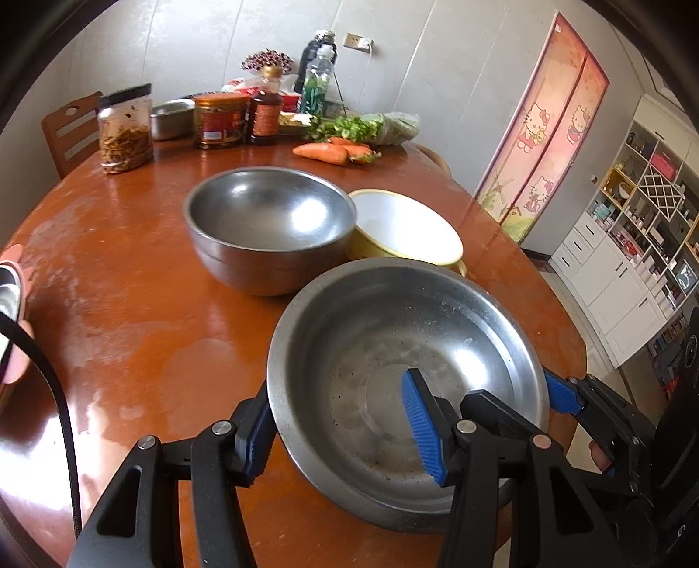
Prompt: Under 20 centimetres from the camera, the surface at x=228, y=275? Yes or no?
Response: yes

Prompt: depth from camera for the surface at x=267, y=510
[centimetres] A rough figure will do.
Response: The camera is 10 centimetres from the surface at x=267, y=510.

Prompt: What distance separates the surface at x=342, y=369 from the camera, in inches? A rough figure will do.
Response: Around 6 inches.

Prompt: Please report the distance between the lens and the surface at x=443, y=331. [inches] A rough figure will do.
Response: 7 inches or so.

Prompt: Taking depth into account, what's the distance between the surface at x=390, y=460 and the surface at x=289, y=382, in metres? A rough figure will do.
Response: Close to 0.07 metres.

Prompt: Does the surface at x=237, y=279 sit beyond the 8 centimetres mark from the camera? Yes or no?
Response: yes

